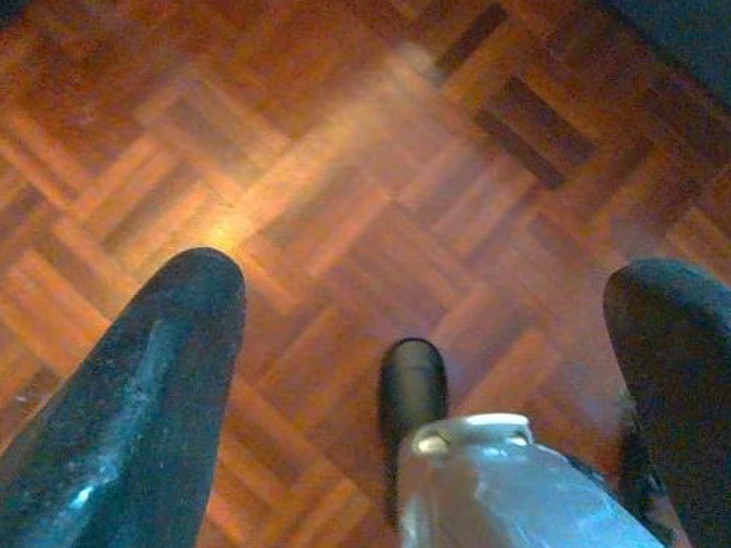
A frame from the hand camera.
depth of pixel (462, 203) 66.4 cm.
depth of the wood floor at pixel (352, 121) 66.9 cm.
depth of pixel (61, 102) 66.5 cm.
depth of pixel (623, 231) 66.5 cm.
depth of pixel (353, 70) 67.4 cm.
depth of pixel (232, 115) 66.7 cm.
